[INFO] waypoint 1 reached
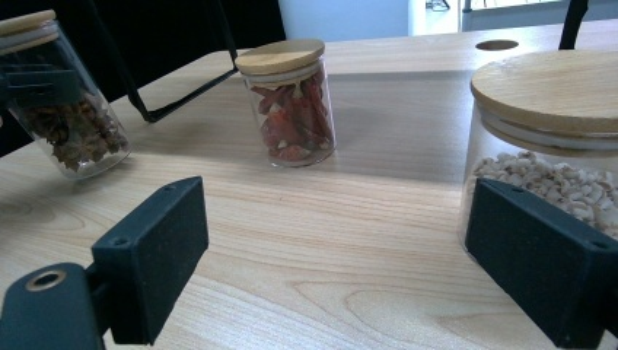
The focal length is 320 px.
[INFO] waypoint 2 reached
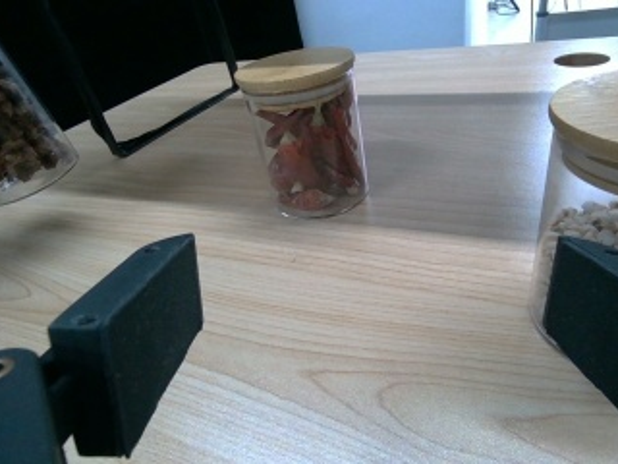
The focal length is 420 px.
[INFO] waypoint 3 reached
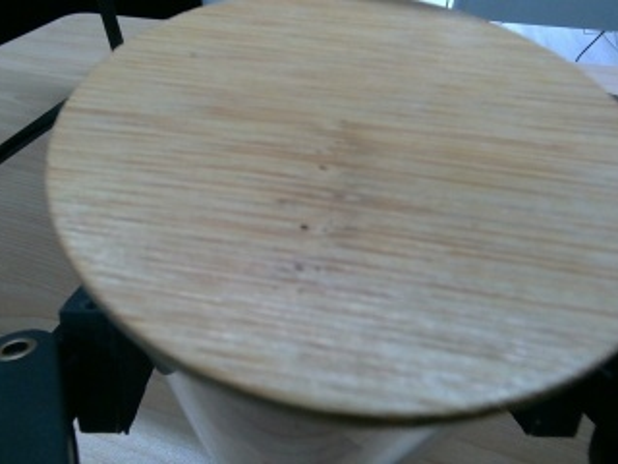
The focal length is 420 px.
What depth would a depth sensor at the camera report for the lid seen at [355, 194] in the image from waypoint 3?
It's about 6.6 cm away.

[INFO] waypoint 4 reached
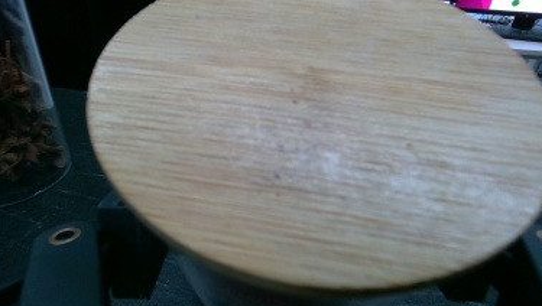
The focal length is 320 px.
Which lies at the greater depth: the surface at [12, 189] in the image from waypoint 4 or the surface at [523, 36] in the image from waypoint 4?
I think the surface at [523, 36] in the image from waypoint 4.

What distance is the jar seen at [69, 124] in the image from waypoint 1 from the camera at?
The camera is 27.6 cm from the jar seen at [69, 124] in the image from waypoint 1.

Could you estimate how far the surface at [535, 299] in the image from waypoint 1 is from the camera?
Roughly 7.2 cm from the viewpoint.

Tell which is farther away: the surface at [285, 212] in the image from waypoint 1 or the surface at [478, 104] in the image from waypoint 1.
My answer is the surface at [285, 212] in the image from waypoint 1.

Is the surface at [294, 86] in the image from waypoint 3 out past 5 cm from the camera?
yes

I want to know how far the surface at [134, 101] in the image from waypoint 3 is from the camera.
Estimated at 7.4 cm.

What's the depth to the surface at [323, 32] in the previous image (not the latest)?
It's roughly 9.1 cm from the lens.

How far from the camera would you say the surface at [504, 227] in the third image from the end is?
22.0 cm.

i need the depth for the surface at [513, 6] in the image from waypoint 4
Maybe 136.1 cm.

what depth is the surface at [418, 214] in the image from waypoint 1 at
19.5 cm, roughly.

